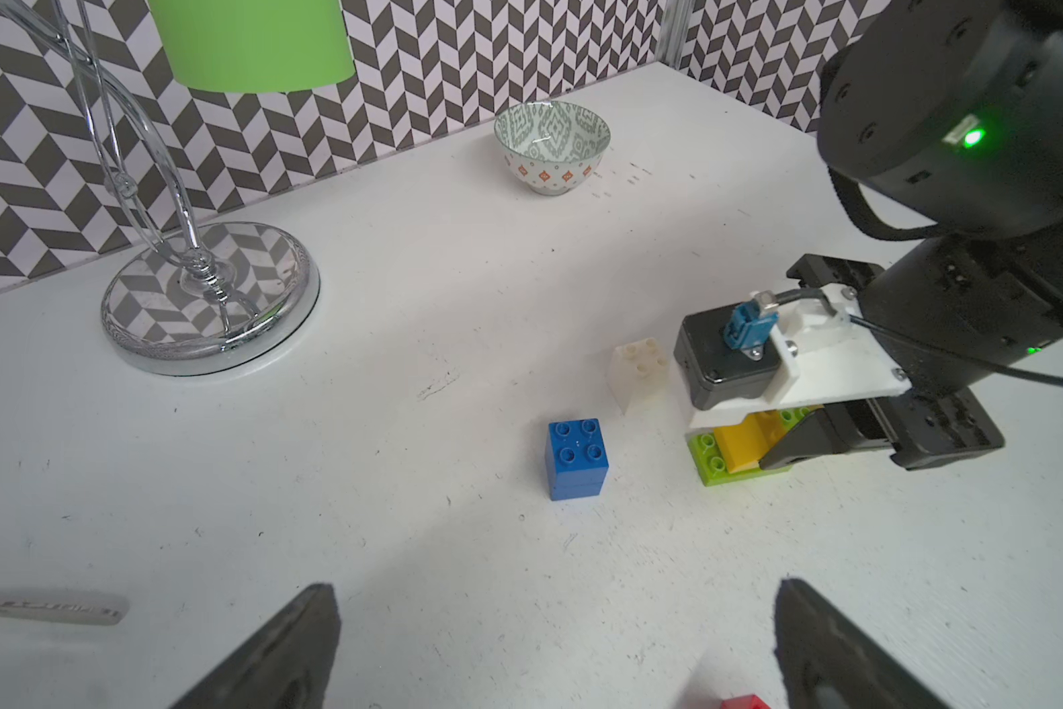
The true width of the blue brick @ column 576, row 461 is 3.5 centimetres.
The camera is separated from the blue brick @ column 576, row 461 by 26.0 centimetres.
